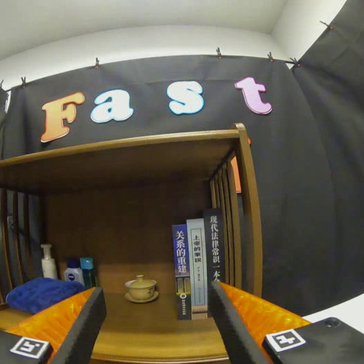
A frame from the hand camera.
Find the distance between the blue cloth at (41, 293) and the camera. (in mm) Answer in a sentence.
In camera coordinates, the blue cloth at (41, 293) has a depth of 444 mm.

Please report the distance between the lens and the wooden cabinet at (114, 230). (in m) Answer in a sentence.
The wooden cabinet at (114, 230) lies at roughly 0.681 m from the camera.

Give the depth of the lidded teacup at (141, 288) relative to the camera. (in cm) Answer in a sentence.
The lidded teacup at (141, 288) is at a depth of 53.1 cm.

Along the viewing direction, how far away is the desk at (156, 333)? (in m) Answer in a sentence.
In this image, the depth of the desk at (156, 333) is roughly 0.366 m.

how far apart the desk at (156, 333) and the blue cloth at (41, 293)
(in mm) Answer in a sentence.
The straight-line distance between the desk at (156, 333) and the blue cloth at (41, 293) is 331 mm.

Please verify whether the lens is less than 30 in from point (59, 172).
yes

